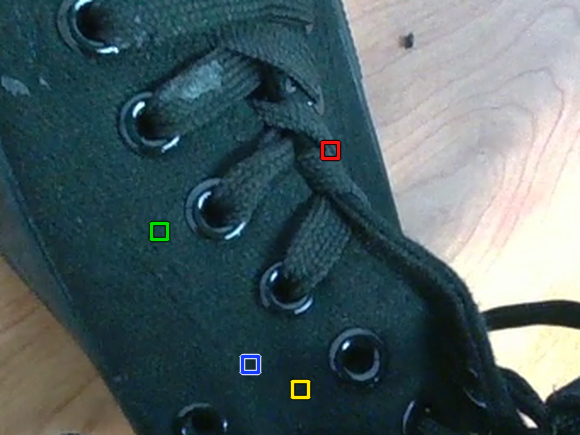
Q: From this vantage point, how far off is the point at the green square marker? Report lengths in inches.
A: 4.0
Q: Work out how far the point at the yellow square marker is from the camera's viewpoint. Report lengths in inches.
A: 4.1
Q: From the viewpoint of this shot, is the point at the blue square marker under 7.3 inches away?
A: Yes.
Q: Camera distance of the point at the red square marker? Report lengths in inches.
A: 4.5
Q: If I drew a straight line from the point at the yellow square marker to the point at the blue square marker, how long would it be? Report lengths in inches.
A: 0.4
